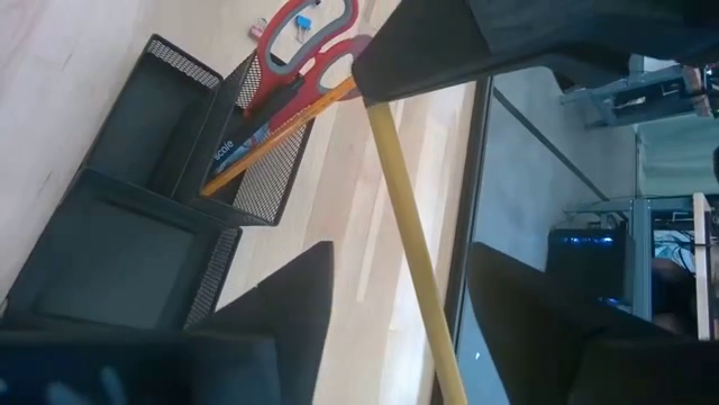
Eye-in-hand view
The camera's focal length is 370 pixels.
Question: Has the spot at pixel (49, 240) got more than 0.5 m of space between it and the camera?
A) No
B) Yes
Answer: A

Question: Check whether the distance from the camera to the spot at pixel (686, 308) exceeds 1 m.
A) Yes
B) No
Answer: A

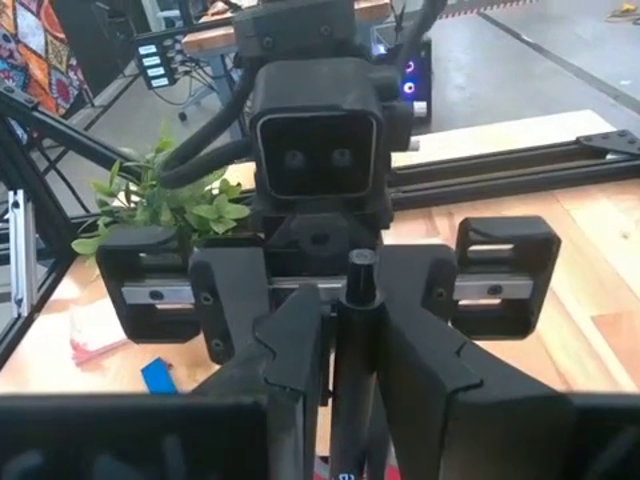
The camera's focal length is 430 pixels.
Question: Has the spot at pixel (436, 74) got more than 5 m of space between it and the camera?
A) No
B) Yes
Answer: A

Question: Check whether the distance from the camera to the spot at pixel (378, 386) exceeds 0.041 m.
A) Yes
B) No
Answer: A

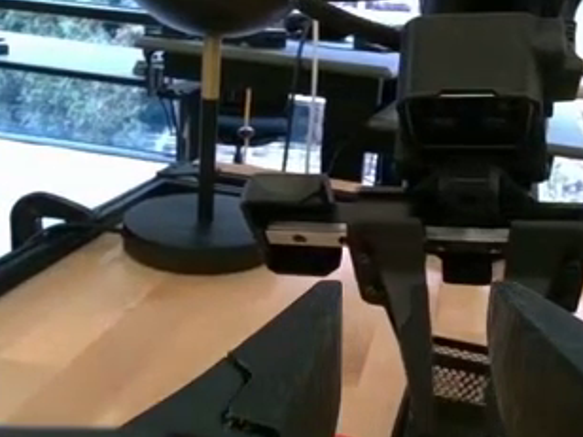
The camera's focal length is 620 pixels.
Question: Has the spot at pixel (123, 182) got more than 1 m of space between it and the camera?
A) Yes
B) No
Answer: A

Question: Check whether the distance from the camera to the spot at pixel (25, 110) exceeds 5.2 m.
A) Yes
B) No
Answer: B

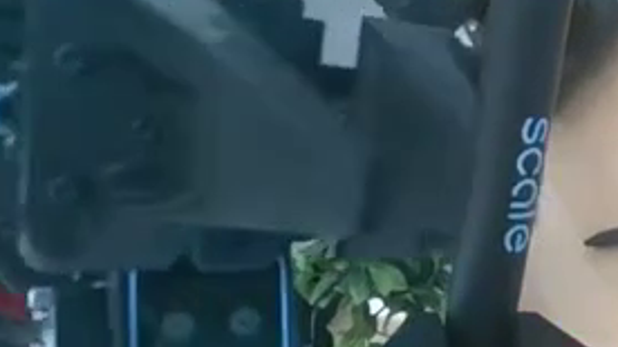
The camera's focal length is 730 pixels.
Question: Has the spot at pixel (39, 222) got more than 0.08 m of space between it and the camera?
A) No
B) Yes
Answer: B

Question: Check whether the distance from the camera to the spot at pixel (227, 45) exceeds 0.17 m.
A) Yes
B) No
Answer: B

